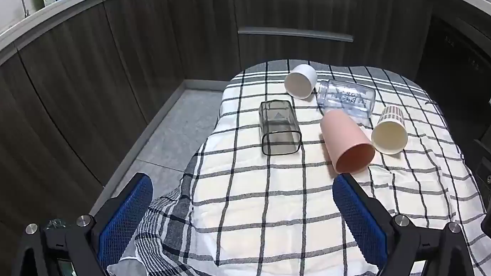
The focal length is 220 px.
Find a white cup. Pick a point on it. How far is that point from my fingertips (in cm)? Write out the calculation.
Where the fingertips would meet: pixel (242, 169), depth ≈ 13.1 cm
White cup: pixel (299, 81), depth ≈ 47.3 cm
Forward = object depth − fingertip depth = 47.3 − 13.1 = 34.2 cm
Right of the fingertips ≈ 12.8 cm
Down from the fingertips ≈ -10.4 cm
Straight-line distance = √(forward² + right² + down²) = √(34.2² + 12.8² + (-10.4)²) = 38.0 cm
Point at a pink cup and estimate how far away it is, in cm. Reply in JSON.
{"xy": [346, 143], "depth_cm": 30.0}
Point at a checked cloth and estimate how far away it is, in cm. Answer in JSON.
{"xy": [280, 220], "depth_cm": 28.3}
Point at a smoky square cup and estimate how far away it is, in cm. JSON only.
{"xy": [278, 130], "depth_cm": 41.2}
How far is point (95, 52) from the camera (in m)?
0.666
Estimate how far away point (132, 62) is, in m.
0.883
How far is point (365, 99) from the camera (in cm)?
39.3
